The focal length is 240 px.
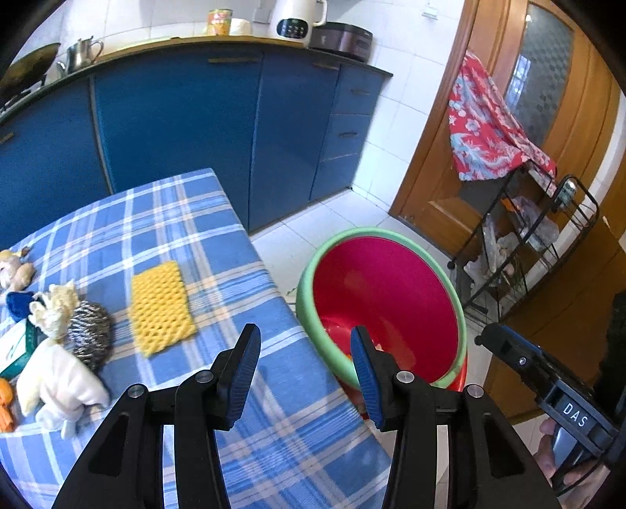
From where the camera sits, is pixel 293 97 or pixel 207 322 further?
pixel 293 97

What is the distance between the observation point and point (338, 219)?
1245 mm

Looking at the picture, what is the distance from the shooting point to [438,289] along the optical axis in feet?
1.138

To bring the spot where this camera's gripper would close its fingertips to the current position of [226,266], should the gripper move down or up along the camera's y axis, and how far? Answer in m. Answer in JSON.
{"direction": "up", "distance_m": 0.035}

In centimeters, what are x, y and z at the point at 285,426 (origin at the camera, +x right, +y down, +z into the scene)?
(-1.7, 12.1, 15.5)

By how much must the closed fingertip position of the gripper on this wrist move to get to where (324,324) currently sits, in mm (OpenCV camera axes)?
(37, 87, 377)

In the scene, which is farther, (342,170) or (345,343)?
(342,170)

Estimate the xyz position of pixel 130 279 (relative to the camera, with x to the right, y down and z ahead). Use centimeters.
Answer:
(-19.1, 1.3, 20.9)

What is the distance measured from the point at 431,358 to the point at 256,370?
0.960ft

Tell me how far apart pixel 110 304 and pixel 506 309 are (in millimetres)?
1405

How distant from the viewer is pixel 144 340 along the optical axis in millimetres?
160

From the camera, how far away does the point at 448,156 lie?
0.949 meters

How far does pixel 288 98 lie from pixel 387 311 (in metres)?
0.725

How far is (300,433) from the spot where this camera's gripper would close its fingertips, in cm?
9.5

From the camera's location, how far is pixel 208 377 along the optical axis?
75mm

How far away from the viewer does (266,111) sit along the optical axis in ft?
2.134

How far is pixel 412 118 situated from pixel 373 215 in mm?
602

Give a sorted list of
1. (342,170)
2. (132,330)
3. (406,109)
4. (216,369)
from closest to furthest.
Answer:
(216,369) < (132,330) < (406,109) < (342,170)

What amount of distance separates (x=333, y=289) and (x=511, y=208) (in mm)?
861

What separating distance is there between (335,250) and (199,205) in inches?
7.89

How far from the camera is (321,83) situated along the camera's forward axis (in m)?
0.709

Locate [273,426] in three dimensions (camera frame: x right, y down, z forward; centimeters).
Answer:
(-2.6, 12.1, 15.4)

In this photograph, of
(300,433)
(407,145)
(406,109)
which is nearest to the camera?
(300,433)

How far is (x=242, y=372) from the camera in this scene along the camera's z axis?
3.40 inches

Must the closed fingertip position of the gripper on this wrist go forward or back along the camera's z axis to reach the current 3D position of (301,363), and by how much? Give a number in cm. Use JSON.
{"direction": "forward", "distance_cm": 6.2}

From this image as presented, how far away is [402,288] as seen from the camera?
15.70 inches

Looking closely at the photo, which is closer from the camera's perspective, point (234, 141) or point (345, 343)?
point (345, 343)
